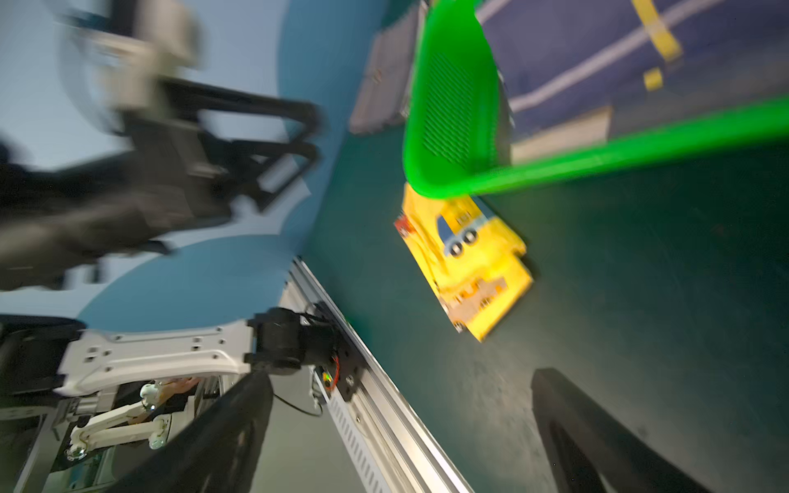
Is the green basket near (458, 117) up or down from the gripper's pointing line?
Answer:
up
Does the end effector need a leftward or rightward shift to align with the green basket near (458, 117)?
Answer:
right
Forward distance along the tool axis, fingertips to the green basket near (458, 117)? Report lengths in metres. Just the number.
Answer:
0.336
